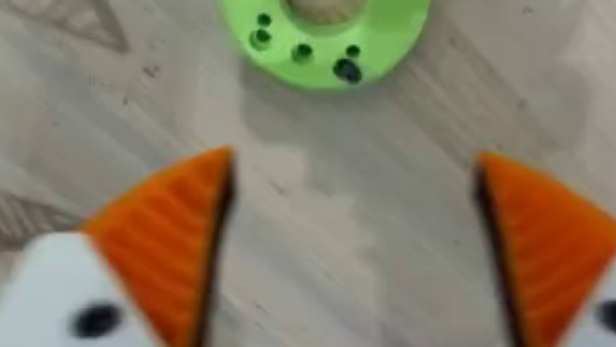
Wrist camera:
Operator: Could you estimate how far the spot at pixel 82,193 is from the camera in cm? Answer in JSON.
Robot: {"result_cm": 34.4}
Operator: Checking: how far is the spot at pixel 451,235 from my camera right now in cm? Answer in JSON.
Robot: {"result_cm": 33.8}
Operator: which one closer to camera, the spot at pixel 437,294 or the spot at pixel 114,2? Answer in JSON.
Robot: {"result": "spot at pixel 114,2"}
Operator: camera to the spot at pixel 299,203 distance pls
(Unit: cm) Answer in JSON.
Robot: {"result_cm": 33.7}
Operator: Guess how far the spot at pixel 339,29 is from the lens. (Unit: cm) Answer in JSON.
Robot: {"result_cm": 28.2}
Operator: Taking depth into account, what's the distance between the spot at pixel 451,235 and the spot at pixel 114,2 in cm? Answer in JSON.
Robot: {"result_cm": 20.0}
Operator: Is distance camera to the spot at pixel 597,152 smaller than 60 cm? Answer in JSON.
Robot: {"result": true}
